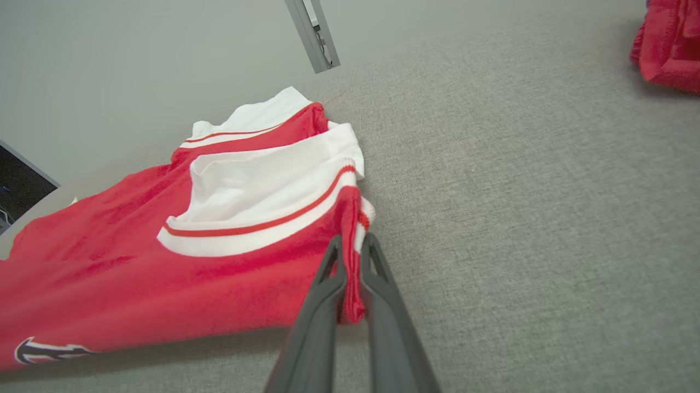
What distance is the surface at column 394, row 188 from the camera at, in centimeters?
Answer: About 16.8 centimeters
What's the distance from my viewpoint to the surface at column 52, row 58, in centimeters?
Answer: About 61.4 centimeters
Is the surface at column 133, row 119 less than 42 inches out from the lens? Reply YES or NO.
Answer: YES
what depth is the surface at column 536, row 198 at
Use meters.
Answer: About 0.138 meters
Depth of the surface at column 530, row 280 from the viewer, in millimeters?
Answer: About 117 millimeters
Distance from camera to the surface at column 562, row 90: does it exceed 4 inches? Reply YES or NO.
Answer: YES
